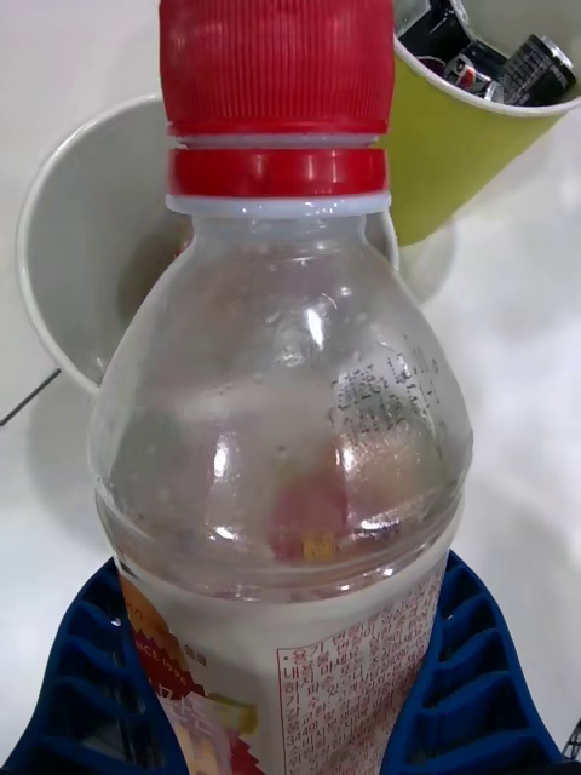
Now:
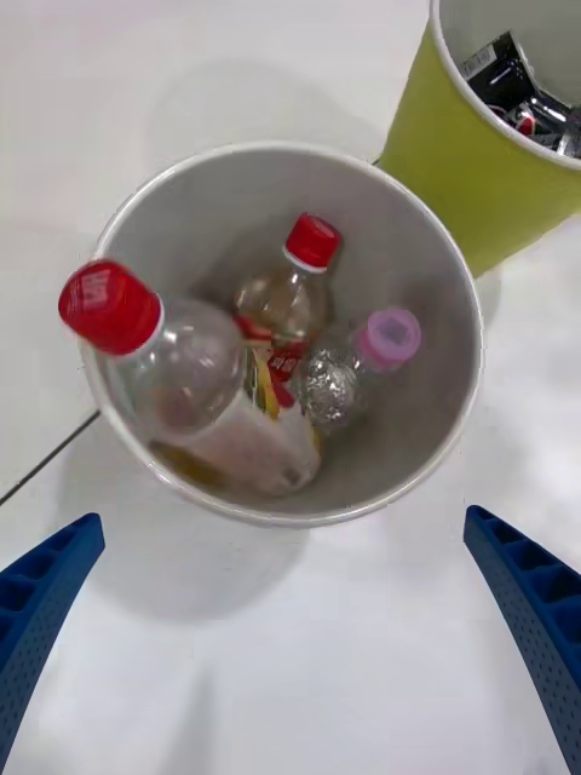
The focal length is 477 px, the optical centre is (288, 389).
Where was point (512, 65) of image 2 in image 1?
[446, 16]
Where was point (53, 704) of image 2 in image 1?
[27, 635]
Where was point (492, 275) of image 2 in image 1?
[448, 231]
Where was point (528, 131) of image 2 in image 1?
[468, 83]
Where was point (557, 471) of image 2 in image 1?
[509, 418]
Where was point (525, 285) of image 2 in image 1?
[481, 240]
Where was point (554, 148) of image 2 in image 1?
[484, 95]
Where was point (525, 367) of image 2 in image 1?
[480, 320]
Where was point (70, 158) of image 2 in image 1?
[30, 122]
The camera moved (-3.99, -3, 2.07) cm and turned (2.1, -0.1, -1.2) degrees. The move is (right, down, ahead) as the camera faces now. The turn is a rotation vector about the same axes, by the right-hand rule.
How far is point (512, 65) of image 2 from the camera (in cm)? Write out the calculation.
Same point in image 1: (446, 16)
Lens distortion: small
Without the rotation = (446, 16) rotated by (-2.1, 0.1, 1.2) degrees = (450, 46)
Parallax in x = 450 - 512 = -62 px
Pixels from centre = 450 - 288 = 162 px
Depth = (focal length * move right - pixels from centre * move ahead) / parallax = (477 * (-3.99) - 162 * 2.07) / (-62) = (-1903.23 - 335.34) / (-62) = -2238.57 / (-62) = 36.1 cm
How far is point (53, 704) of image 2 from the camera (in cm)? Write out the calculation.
Same point in image 1: (27, 635)
Lens distortion: small
Without the rotation = (27, 635) rotated by (-2.1, 0.1, 1.2) degrees = (18, 652)
Parallax in y = 652 - 704 = -52 px
Pixels from centre = 652 - 389 = 263 px
Depth = (focal length * move down - pixels from centre * move ahead) / parallax = (477 * (-3) - 263 * 2.07) / (-52) = (-1431 - 544.41) / (-52) = -1975.41 / (-52) = 38.0 cm
